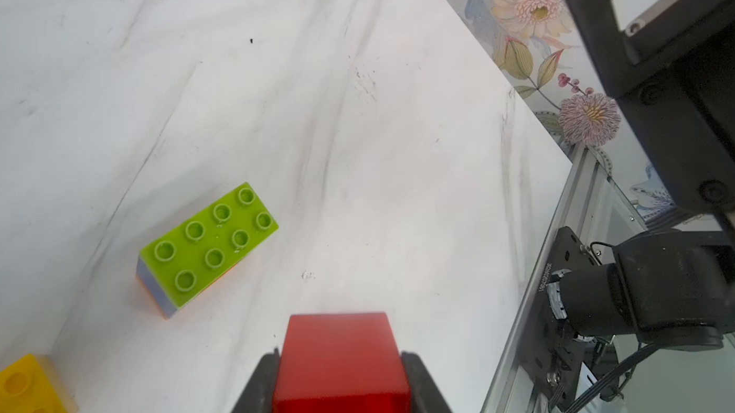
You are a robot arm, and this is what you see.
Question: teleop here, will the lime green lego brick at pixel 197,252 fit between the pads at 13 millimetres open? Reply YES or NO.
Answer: NO

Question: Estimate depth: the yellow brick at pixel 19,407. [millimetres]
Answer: 139

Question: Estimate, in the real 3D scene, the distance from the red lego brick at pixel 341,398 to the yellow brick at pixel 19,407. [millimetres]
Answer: 152

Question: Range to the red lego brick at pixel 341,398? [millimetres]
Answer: 70

